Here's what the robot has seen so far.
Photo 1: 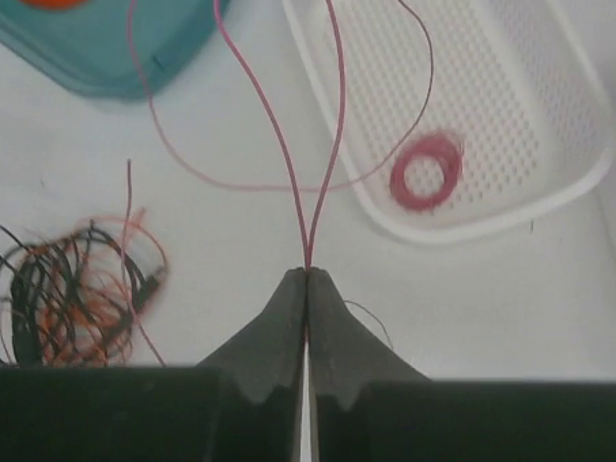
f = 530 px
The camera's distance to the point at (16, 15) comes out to 64 centimeters.
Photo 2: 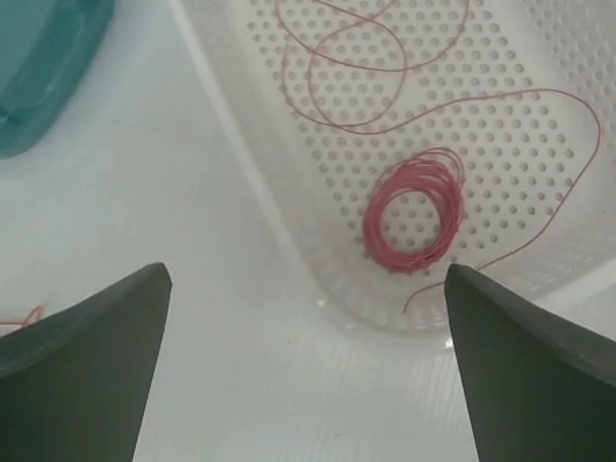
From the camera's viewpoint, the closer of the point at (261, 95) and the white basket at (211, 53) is the white basket at (211, 53).
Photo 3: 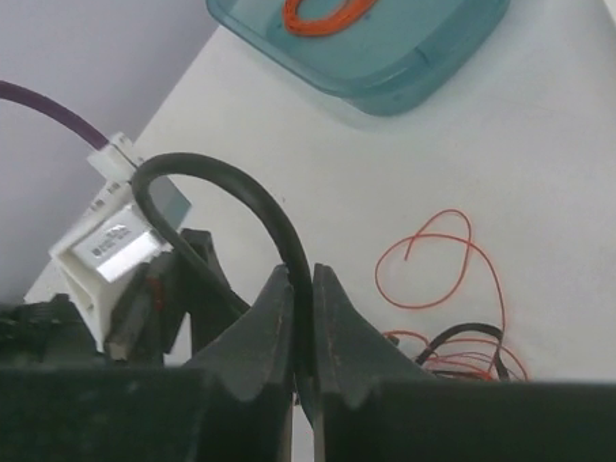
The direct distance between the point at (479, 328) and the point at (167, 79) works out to 61 centimeters.
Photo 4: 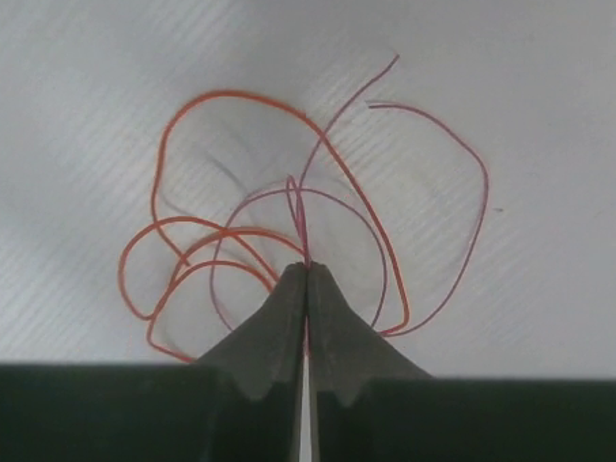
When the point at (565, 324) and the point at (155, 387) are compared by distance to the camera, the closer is the point at (155, 387).
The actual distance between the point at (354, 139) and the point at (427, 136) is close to 3 centimeters.
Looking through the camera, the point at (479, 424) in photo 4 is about 3 centimeters away.
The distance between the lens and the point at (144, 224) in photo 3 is 22 centimeters.
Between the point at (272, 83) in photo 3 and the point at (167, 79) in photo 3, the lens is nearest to the point at (272, 83) in photo 3.
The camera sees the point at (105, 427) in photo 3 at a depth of 3 centimeters.
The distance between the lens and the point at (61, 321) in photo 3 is 27 centimeters.
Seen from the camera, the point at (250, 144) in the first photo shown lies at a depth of 58 centimeters.
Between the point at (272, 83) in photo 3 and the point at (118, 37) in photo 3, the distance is 25 centimeters.
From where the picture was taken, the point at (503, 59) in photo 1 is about 57 centimeters away.
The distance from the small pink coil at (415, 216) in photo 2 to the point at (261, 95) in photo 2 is 15 centimeters.
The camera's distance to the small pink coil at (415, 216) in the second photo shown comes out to 38 centimeters.
